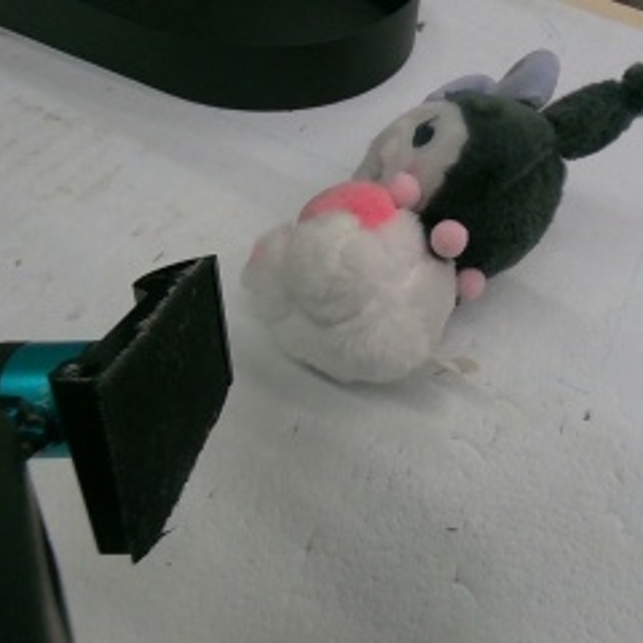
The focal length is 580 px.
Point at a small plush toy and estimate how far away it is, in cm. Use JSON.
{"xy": [346, 279], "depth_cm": 14.0}
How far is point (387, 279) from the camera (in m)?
0.145
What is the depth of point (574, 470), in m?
0.165
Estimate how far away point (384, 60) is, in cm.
26.4
